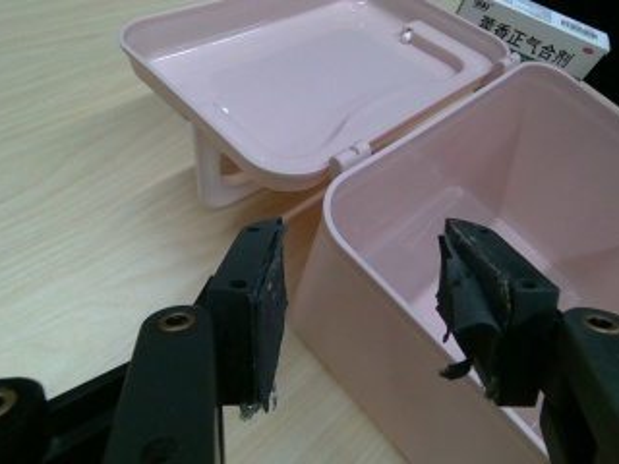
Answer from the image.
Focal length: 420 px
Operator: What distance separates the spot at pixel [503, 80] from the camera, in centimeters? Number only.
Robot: 24.8
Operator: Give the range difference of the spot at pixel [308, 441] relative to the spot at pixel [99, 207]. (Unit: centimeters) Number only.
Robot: -5.4
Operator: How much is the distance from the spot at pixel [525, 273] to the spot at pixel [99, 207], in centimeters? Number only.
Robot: 28.7
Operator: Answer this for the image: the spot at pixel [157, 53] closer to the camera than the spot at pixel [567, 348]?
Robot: no
